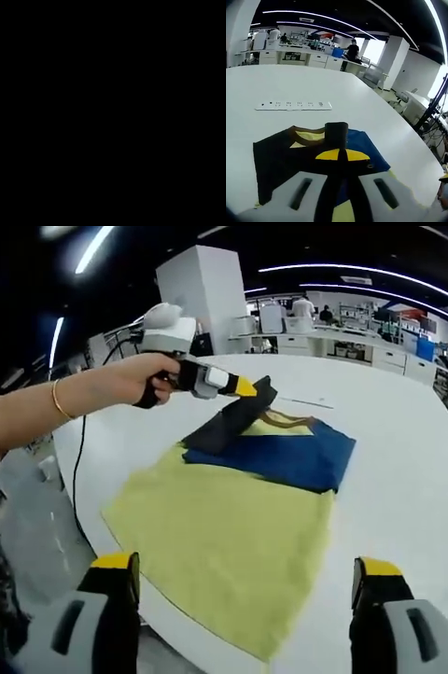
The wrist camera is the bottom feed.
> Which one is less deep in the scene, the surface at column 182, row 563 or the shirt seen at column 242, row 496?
The surface at column 182, row 563 sits closer.
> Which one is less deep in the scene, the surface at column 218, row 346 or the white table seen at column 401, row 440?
The white table seen at column 401, row 440 sits closer.
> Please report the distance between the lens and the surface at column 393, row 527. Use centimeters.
Depth: 17.8 centimeters.
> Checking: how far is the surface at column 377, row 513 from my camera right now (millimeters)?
Somewhere near 203 millimeters.
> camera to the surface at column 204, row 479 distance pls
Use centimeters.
Estimated at 33.1 centimeters.
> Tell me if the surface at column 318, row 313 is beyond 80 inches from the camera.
yes
